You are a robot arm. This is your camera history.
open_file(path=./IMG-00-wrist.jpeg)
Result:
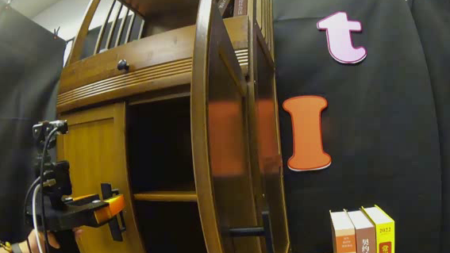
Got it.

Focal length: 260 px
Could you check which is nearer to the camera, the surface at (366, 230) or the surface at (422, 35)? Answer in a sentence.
The surface at (366, 230) sits closer.
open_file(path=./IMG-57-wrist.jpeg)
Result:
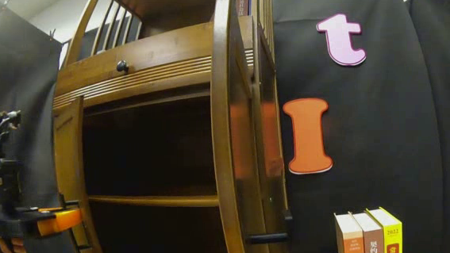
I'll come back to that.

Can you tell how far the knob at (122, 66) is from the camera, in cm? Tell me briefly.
51.9cm from the camera.
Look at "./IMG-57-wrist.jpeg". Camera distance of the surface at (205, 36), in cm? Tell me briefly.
Around 49.2cm.
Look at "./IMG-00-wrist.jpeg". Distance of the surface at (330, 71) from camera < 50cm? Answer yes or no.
no
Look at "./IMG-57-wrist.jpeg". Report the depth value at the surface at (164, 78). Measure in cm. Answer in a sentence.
The depth is 50.0cm.
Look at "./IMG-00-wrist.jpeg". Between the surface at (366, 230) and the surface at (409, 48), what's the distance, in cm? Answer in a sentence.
It comes to 94.9cm.
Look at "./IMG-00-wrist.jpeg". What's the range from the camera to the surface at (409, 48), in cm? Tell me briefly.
Around 85.1cm.
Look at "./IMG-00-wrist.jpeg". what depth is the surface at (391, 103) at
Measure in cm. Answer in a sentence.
It's roughly 85.0cm from the lens.
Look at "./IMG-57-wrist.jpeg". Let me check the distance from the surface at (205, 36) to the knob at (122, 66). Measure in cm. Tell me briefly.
Around 19.8cm, point to point.
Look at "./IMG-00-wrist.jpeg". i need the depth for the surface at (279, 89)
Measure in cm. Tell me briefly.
100.5cm, roughly.
